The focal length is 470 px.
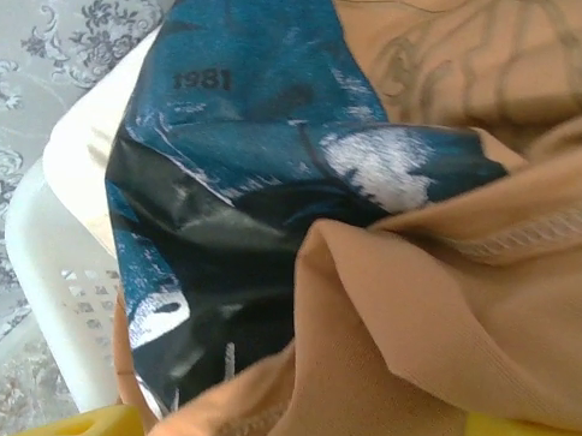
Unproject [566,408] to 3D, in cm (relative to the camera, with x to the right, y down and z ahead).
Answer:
(4.3, 3.0, 7.1)

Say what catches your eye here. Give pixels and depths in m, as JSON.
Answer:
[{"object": "tan-orange shirt", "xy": [490, 305], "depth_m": 0.084}]

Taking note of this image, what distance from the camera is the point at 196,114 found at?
130 millimetres

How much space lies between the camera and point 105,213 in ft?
0.780

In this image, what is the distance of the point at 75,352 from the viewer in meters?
0.209

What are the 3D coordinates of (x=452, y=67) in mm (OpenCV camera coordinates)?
(44, -41, 129)

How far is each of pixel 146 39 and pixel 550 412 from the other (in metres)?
0.237

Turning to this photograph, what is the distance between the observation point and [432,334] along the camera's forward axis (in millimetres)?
78

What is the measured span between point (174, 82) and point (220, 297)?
0.064 meters

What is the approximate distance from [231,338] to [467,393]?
0.079 meters

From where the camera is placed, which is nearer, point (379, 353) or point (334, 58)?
point (379, 353)

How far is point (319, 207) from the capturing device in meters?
0.128

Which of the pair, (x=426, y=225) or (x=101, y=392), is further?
(x=101, y=392)

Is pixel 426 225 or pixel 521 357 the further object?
pixel 426 225

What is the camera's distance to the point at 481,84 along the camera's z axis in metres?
0.121

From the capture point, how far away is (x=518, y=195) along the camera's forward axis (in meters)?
0.094

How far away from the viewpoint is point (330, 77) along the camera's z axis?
0.143 m

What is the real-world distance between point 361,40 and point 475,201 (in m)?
0.073
